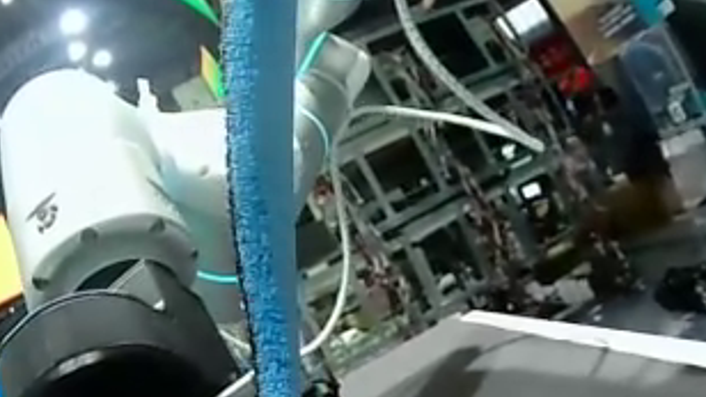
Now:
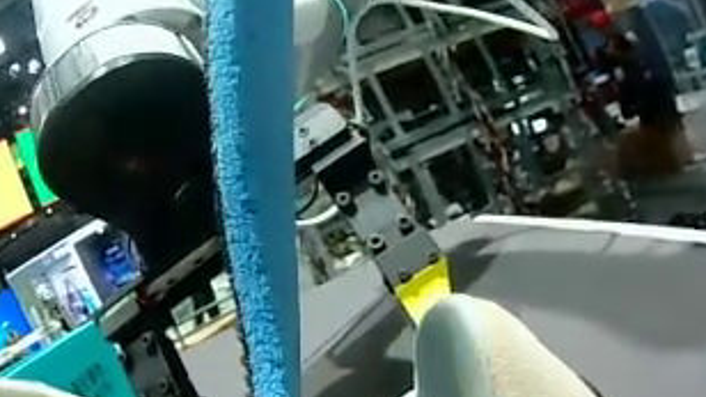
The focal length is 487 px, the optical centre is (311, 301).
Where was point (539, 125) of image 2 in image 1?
[530, 190]
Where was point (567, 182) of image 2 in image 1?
[560, 246]
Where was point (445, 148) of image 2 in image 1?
[437, 225]
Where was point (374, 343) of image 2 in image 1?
out of view
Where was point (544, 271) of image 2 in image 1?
[534, 396]
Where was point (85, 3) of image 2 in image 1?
[47, 198]
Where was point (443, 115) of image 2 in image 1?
[433, 192]
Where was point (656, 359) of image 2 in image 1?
out of view
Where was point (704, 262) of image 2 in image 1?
[695, 387]
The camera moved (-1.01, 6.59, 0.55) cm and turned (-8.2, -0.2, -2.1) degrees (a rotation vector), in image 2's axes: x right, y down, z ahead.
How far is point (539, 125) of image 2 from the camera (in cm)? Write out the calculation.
Same point in image 1: (530, 190)
Lens distortion: too large to triangulate
Depth by eye ≈ 249.5 cm
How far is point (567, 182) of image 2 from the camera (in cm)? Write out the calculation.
Same point in image 1: (560, 246)
Lens distortion: too large to triangulate
Depth by eye ≈ 262.8 cm
